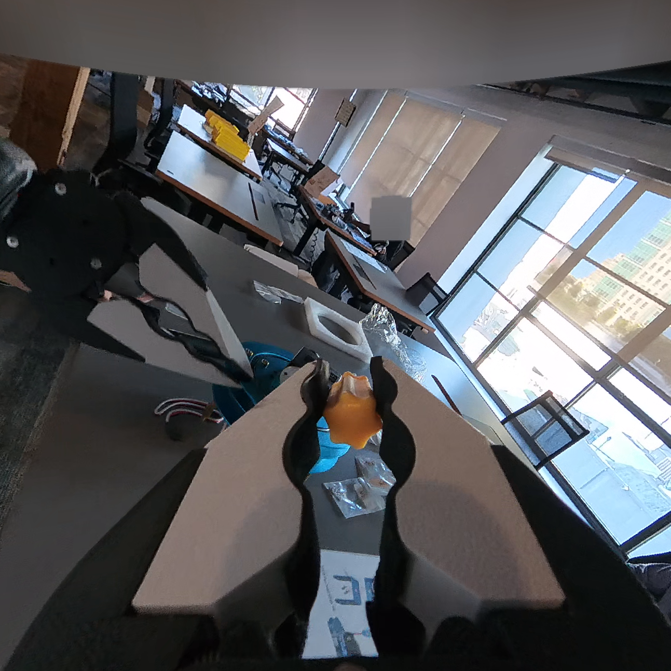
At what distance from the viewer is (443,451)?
89mm

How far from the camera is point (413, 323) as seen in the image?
3.323 m

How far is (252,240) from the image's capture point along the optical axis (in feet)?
9.332

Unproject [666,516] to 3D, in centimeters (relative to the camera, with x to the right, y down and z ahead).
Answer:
(242.8, 133.5, 276.1)

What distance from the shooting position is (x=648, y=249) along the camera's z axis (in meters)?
3.801

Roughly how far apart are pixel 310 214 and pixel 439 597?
15.908ft

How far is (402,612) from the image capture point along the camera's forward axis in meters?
0.278

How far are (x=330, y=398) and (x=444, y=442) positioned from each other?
47 millimetres

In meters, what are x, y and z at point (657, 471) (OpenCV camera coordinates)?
(2.501, 1.064, 2.974)

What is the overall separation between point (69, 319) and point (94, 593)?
0.795ft

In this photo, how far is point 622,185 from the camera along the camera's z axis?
4266 millimetres

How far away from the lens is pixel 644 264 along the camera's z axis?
377.7 centimetres

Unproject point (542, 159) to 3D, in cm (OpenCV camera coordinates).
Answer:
(241.1, -196.1, 509.7)

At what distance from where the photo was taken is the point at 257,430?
98 millimetres

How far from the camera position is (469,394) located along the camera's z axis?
35.89 inches
